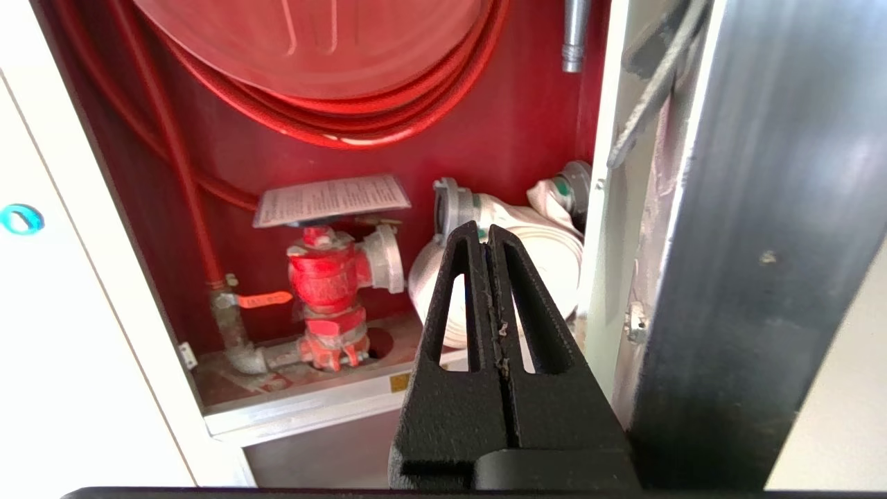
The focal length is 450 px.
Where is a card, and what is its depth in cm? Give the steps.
Pixel: (331, 199)
Edges: (257, 209), (402, 189)
Size in the image = sqrt((402 - 257)^2 + (209 - 189)^2) = 146 px
Physical size ≈ 20.0 cm
Depth = focal length * physical size / size in the image = 450 * 20.0 / 146 = 61.6 cm
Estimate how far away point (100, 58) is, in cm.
53.2
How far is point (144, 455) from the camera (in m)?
0.899
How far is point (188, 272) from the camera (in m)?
0.702
